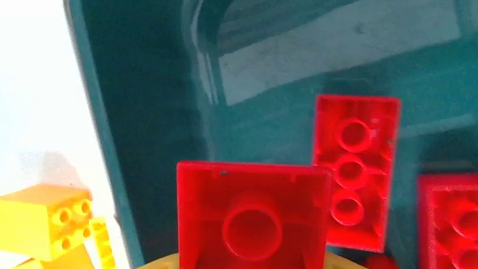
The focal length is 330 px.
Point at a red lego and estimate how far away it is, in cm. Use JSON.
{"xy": [253, 220], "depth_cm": 7.0}
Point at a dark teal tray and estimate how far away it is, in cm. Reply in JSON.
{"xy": [211, 47], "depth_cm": 16.5}
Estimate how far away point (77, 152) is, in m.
0.199
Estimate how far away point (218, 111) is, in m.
0.169
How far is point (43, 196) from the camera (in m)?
0.184
